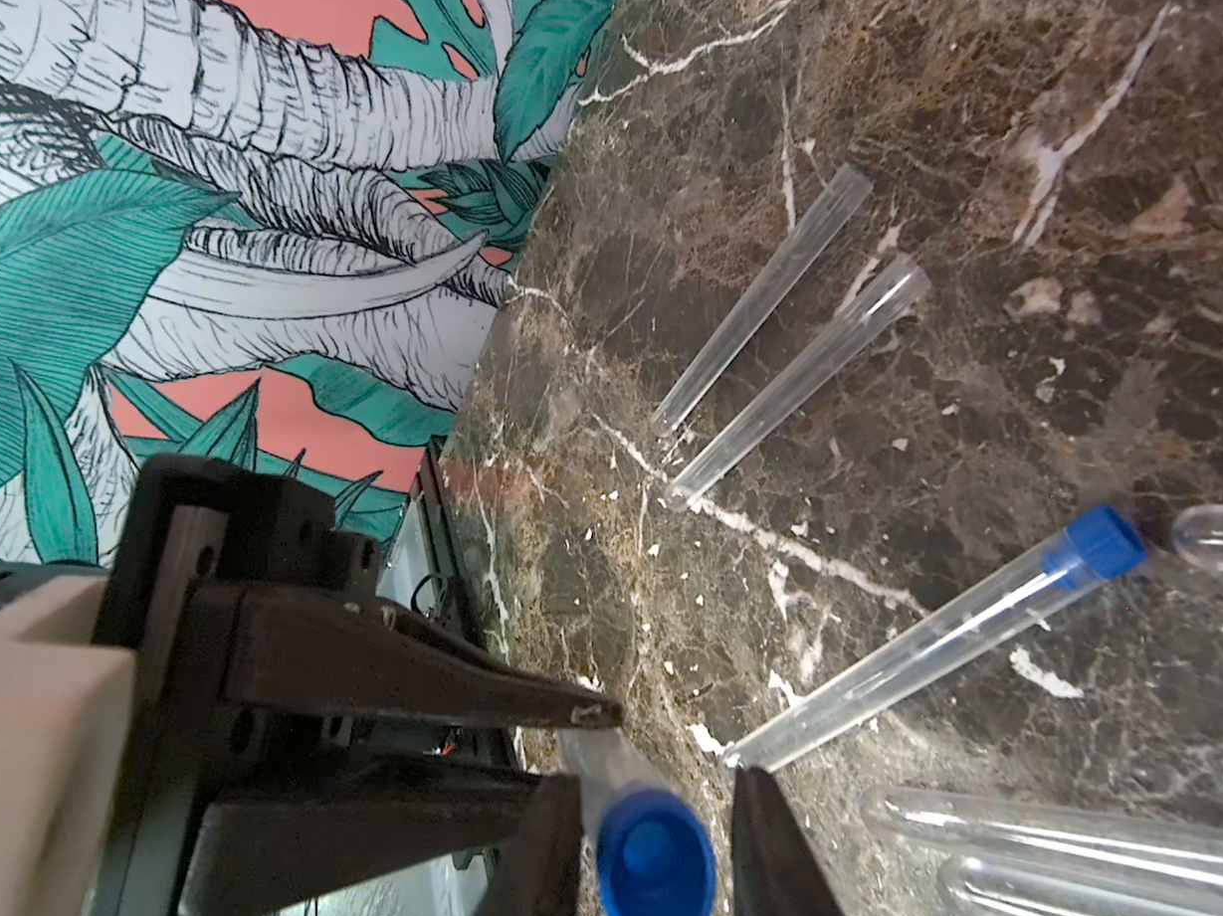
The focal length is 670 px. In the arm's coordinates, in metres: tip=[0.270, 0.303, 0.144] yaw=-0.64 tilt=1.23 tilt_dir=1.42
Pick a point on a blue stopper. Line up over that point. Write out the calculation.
Blue stopper: pixel (650, 843)
Where the gripper would land: (649, 801)
Gap right in the image ≈ -0.006 m
Gap up in the image ≈ -0.005 m
Image right, in the arm's axes = (cos(yaw), sin(yaw)) = (cos(-0.64), sin(-0.64)) = (0.802, -0.597)
Image up, in the arm's axes = (-sin(yaw), cos(yaw)) = (0.597, 0.802)
Move = gap right · image right + gap up · image up = -0.006 · (0.802, -0.597) + (-0.005) · (0.597, 0.802) = (-0.008, 0.000) m
Target = tip + move = (0.270, 0.303) + (-0.008, 0.000) = (0.262, 0.303) m
Length of the move = √((-0.008)² + 0.000²) = 0.008 m
Lined up to begin with (within 0.02 m)? 0.008 < 0.02, so yes
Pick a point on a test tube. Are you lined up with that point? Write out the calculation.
Test tube: pixel (1095, 549)
Where the gripper would land: (649, 801)
Gap right in the image ≈ 0.026 m
Gap up in the image ≈ 0.053 m
Image right, in the arm's axes = (cos(yaw), sin(yaw)) = (cos(-0.64), sin(-0.64)) = (0.802, -0.597)
Image up, in the arm's axes = (-sin(yaw), cos(yaw)) = (0.597, 0.802)
Move = gap right · image right + gap up · image up = 0.026 · (0.802, -0.597) + 0.053 · (0.597, 0.802) = (0.052, 0.027) m
Target = tip + move = (0.270, 0.303) + (0.052, 0.027) = (0.322, 0.330) m
Length of the move = √(0.052² + 0.027²) = 0.059 m
Lined up (within 0.02 m)? 0.059 ≥ 0.02, so no
